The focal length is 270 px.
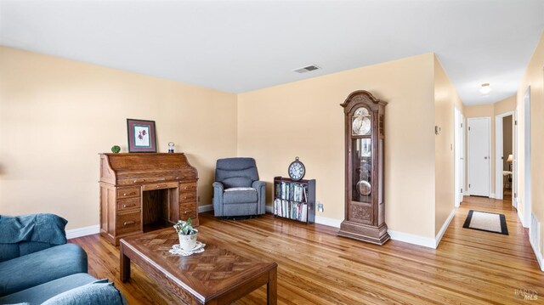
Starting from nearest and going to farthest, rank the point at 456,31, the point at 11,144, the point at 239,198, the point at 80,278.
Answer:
the point at 80,278 → the point at 456,31 → the point at 11,144 → the point at 239,198

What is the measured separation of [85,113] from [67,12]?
1.66m

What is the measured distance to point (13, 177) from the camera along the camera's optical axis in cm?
311

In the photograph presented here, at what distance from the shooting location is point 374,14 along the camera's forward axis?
7.54ft

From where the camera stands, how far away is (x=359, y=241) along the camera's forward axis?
3.37 meters

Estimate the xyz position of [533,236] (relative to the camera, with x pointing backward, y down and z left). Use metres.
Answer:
(-3.08, 0.97, -3.02)

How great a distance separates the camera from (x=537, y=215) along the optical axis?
2.90 metres

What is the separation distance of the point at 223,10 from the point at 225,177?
3018 millimetres

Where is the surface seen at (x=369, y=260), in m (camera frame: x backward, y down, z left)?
(-2.81, 1.14, -1.03)

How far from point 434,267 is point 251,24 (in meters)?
2.97

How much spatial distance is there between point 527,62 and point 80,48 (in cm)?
556

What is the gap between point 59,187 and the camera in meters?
3.42

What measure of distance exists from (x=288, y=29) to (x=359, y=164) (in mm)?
1966

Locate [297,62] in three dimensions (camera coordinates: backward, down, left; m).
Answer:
(-3.56, -1.21, -0.35)

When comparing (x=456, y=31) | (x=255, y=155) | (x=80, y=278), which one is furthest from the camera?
(x=255, y=155)

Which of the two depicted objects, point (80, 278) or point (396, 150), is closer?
point (80, 278)

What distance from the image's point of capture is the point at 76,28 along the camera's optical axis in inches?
102

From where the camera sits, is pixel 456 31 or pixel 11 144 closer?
pixel 456 31

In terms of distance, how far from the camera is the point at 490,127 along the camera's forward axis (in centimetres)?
622

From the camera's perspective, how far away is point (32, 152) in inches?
127

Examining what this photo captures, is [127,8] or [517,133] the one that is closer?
[127,8]

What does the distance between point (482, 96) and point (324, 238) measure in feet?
15.3

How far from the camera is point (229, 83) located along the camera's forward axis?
15.4 ft
